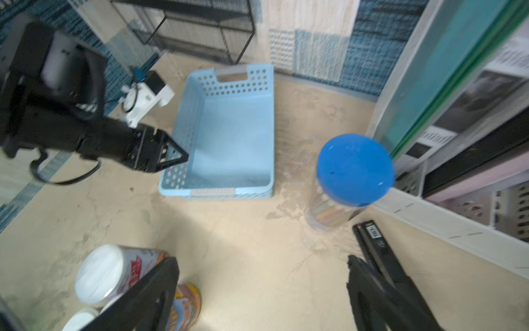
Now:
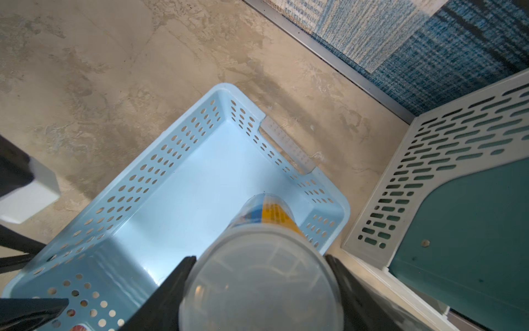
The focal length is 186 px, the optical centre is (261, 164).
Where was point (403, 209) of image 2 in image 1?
hidden
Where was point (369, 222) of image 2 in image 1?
hidden
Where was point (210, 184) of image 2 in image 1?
[240, 170]
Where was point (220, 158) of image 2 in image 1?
[244, 154]
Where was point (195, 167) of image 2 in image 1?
[229, 162]
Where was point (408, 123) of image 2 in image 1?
[376, 102]
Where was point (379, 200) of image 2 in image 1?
hidden
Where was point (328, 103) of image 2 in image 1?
[311, 106]
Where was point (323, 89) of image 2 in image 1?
[305, 99]
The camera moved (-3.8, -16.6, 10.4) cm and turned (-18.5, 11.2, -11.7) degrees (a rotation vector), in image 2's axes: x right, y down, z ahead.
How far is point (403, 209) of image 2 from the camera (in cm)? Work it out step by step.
Same point in image 1: hidden, so can't triangulate
Estimated depth ≈ 23.8 cm
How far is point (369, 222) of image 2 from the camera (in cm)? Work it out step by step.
Same point in image 1: hidden, so can't triangulate
Estimated depth ≈ 27.8 cm
